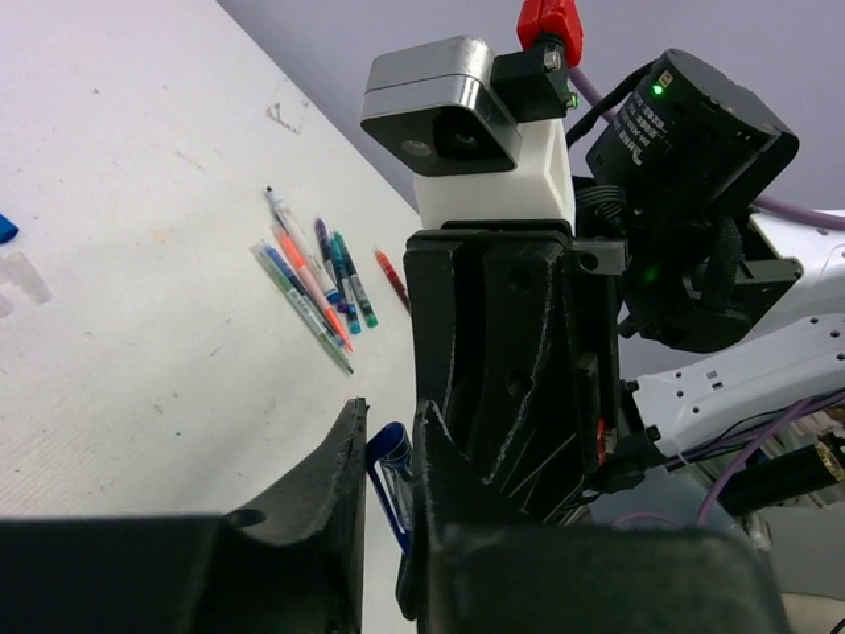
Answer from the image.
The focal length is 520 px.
Query: Where is the blue cap at (x=9, y=230) left-right relative to the gripper fingers, and how far?
Options: right 0.254 metres | left 0.254 metres
Result: left 0.254 metres
Query: Project the fingertip-to-blue cap at (x=9, y=230) vector onto the approach axis: how long is it?
Options: 0.175 metres | 0.365 metres
Result: 0.175 metres
Query: For alignment with the blue pen at (x=388, y=449), what lateral step should the arm take?
Result: left 0.003 metres
